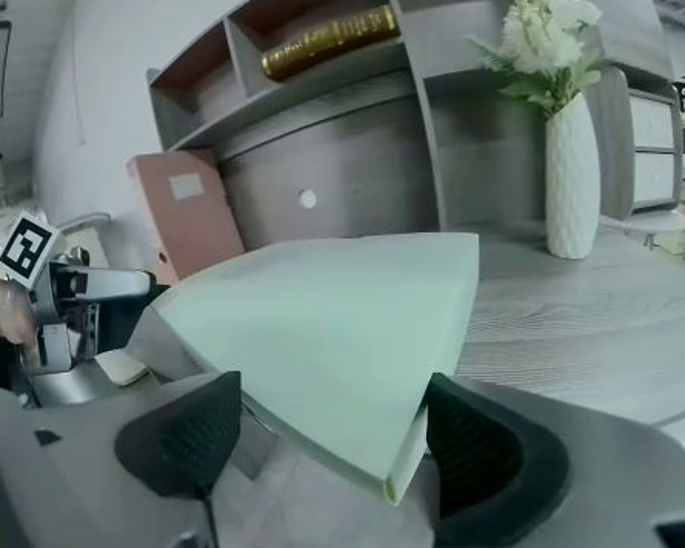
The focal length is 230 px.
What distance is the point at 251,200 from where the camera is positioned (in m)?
0.608

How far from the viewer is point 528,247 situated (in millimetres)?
310

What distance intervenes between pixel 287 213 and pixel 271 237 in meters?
0.097

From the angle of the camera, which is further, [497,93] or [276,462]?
[276,462]

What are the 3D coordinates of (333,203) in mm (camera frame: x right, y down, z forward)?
(-21, -168, 543)

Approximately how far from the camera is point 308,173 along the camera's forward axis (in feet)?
1.718

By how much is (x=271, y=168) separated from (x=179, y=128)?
12.29 inches

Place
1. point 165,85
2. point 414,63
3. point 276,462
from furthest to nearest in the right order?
point 276,462 → point 165,85 → point 414,63

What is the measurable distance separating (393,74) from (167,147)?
1.900ft

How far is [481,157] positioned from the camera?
15.41 inches

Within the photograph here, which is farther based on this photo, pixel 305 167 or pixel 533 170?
pixel 305 167

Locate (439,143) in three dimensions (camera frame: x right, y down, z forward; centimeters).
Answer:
(19.5, -25.5, 40.8)

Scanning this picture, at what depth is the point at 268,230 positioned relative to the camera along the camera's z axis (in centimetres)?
63.7

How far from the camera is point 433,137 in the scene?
0.302m

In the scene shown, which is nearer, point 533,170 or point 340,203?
point 533,170

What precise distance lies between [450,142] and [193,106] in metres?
0.708

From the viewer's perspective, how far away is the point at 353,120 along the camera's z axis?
0.437 metres

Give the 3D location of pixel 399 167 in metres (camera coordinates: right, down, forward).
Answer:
(0.122, -0.224, 0.457)

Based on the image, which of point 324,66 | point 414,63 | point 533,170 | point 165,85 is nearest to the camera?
point 414,63

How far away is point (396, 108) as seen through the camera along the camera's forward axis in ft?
1.315

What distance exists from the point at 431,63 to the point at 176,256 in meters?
0.615

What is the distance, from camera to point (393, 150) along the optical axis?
17.50 inches

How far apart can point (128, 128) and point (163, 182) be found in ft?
2.202
